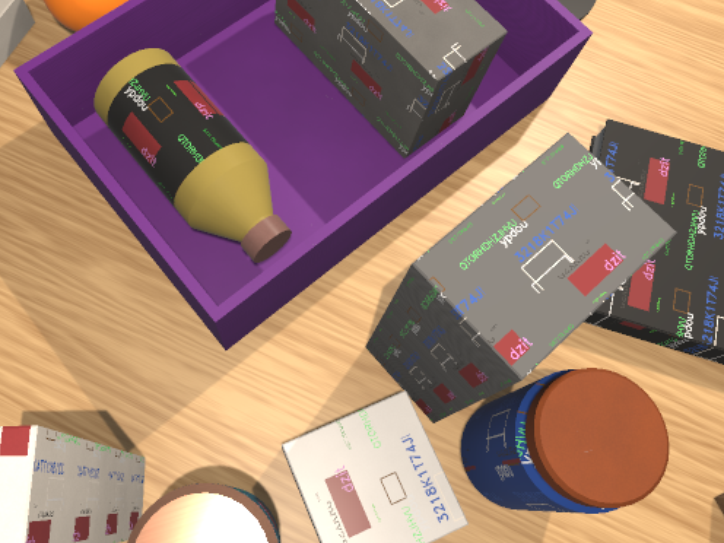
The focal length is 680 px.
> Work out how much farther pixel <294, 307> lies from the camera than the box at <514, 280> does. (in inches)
Approximately 6.2 inches.
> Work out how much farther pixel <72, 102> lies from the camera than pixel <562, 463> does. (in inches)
Approximately 5.4 inches.
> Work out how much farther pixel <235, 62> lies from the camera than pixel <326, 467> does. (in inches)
Approximately 4.2 inches.
